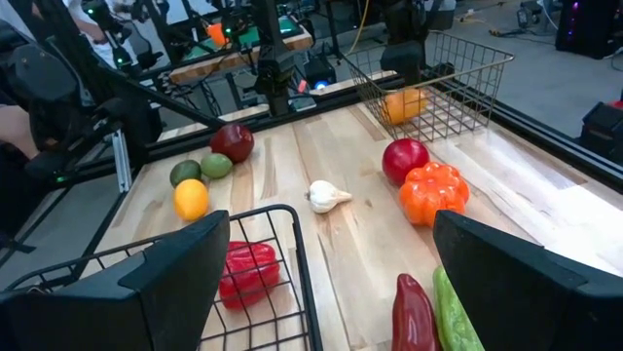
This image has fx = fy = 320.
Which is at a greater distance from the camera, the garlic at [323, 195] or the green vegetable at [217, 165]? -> green vegetable
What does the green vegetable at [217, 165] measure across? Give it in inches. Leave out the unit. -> 2.3
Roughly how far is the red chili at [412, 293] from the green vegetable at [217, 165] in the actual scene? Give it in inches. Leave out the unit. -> 16.7
